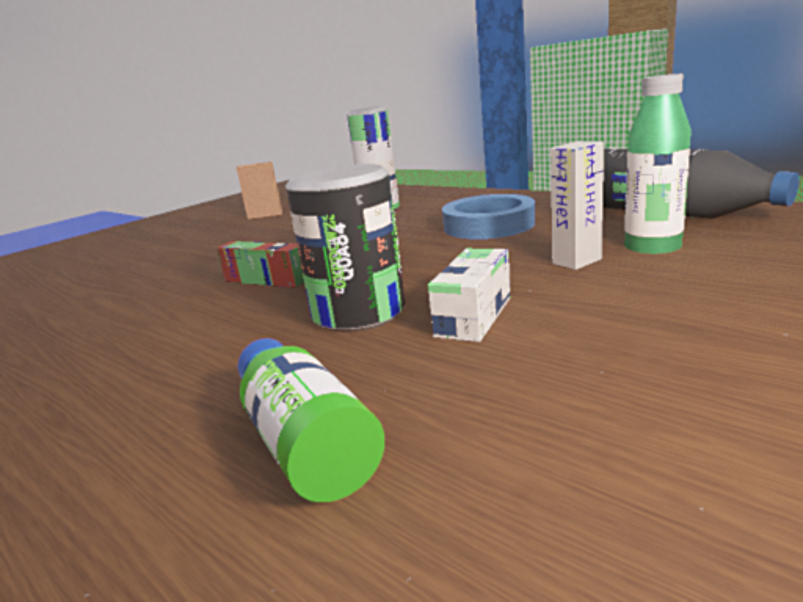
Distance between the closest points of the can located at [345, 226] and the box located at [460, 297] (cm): 4
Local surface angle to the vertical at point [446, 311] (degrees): 0
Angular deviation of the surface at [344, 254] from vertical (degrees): 0
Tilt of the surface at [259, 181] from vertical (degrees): 0
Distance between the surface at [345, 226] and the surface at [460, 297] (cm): 9
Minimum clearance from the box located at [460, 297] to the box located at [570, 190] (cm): 8
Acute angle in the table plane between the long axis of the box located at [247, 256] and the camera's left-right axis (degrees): 27
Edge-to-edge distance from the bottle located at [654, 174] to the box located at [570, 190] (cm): 3
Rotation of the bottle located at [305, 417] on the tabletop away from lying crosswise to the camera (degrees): 60
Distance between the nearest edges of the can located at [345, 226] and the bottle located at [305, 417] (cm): 7
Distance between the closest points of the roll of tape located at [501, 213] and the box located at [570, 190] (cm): 9
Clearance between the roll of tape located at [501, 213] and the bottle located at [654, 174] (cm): 11
